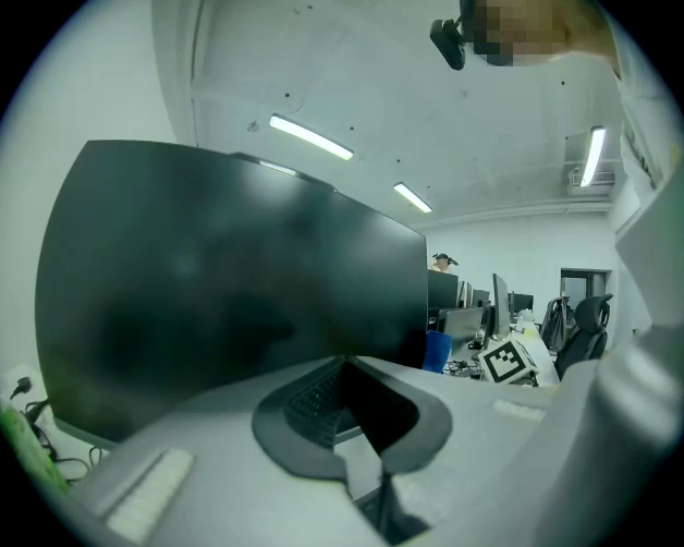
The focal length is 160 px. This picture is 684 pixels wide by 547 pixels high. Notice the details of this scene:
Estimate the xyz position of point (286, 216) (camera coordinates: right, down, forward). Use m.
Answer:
(-0.057, -0.059, 0.160)

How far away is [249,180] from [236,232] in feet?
0.188

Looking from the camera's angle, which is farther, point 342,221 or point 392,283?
point 392,283

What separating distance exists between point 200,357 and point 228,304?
0.178ft

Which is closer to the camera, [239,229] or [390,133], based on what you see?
[239,229]

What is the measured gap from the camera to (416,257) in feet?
0.898

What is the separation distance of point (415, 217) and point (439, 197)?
0.888 m

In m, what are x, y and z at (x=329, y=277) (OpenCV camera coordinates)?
(-0.014, 0.004, 0.181)

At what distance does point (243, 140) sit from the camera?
2.126m

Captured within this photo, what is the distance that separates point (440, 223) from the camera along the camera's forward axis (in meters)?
3.525

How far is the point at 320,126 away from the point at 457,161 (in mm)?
2391

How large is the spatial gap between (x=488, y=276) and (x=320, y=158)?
3962mm

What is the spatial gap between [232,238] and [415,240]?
27.5 centimetres

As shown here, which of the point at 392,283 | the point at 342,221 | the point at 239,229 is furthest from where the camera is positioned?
the point at 392,283

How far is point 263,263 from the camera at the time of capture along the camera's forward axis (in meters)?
0.144

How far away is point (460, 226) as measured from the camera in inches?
127.35

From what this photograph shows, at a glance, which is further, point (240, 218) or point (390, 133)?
point (390, 133)

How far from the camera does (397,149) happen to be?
232.1 centimetres

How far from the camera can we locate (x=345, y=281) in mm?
191

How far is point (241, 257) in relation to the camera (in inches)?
5.27

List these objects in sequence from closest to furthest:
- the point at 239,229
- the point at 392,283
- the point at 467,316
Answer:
the point at 239,229
the point at 392,283
the point at 467,316

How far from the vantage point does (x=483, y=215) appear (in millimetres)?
2626

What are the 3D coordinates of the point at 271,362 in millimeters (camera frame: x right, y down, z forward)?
(-67, 85, 139)
